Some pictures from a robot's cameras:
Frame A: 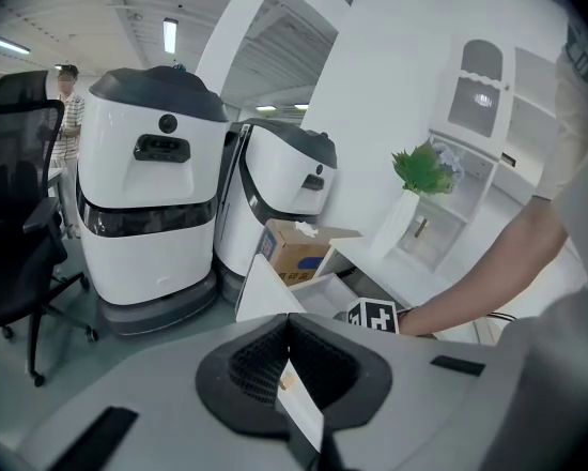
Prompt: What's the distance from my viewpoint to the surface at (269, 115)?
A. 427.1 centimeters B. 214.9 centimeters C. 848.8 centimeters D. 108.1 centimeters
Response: A.

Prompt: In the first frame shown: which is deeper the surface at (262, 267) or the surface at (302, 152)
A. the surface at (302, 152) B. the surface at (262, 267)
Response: A.

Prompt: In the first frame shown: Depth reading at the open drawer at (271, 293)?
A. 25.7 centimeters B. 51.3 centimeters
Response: A.

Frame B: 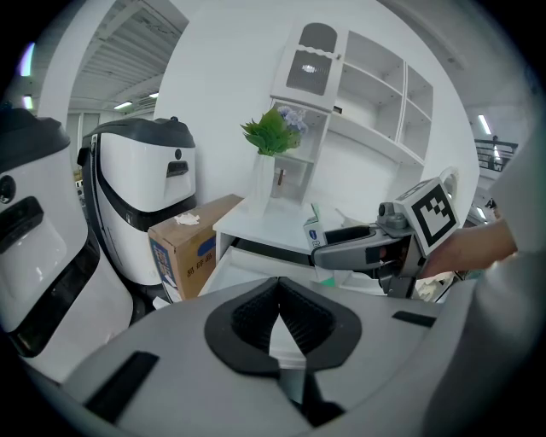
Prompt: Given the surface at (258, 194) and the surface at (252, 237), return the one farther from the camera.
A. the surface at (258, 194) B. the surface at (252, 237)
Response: A.

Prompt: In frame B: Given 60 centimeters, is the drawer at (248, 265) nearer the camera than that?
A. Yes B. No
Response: A.

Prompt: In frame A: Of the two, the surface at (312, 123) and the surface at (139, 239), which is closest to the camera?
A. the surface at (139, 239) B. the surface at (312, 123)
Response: A.

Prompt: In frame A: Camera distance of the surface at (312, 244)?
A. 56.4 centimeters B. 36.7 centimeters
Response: A.

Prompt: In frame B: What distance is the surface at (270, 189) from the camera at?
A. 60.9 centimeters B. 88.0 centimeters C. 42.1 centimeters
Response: C.

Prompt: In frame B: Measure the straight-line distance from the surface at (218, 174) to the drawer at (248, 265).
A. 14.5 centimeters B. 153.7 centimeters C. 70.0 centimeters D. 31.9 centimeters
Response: C.

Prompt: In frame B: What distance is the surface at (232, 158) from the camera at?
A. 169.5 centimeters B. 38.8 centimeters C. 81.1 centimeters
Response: C.

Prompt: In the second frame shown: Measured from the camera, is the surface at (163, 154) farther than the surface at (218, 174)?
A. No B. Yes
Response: A.

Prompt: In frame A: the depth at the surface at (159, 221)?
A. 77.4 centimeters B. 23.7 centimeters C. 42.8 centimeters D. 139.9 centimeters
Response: C.

